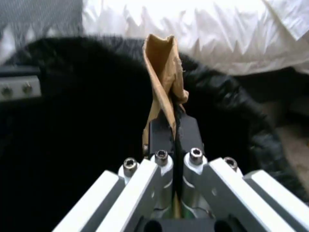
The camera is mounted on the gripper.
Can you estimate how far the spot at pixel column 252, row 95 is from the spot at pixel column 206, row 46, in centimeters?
~38.3 centimeters.
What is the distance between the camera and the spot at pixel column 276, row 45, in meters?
~0.685 meters.
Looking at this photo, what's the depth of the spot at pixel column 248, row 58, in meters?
~0.657 meters.
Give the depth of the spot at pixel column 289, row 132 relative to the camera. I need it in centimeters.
~101.0 centimeters.
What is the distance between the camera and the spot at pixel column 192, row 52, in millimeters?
~545 millimeters.
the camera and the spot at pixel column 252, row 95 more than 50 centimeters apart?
Yes.
